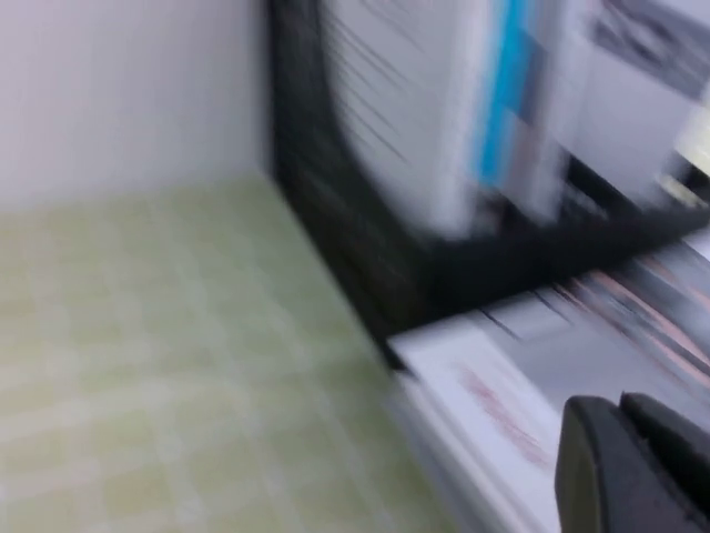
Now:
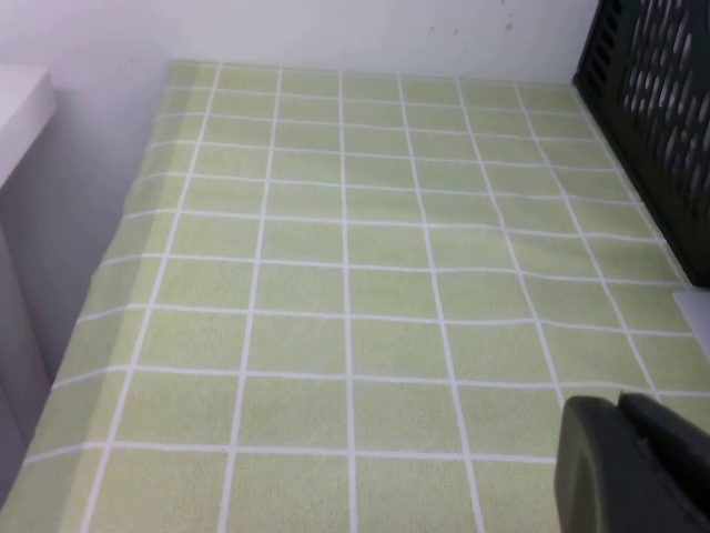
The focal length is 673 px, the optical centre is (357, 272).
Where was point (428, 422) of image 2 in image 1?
out of view
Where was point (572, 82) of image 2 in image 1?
[266, 171]
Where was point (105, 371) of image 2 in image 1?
out of view
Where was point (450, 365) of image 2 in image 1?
out of view
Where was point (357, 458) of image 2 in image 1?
out of view
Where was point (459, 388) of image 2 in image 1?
out of view
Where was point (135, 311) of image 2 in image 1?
out of view
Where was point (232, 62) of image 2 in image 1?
out of view
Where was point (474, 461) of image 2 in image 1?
out of view
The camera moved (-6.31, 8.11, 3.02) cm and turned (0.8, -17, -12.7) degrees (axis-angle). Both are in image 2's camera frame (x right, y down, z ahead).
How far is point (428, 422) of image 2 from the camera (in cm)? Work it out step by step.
Same point in image 1: out of view, so can't triangulate
Depth ≈ 28.9 cm
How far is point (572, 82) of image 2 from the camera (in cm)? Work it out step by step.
Same point in image 1: (266, 171)
Lens distortion: small
Corrected for the turn = (266, 171) rotated by (-0.8, 17, 12.7) degrees = (489, 184)
Parallax in y = 184 - 82 = 102 px
Pixels from centre = 184 - 272 = -88 px
Depth = (focal length · move down - pixels from centre · move ahead) / parallax = (673 · 8.11 - (-88) · 3.02) / 102 = (5458.03 - (-265.76)) / 102 = 5723.79 / 102 = 56.1 cm
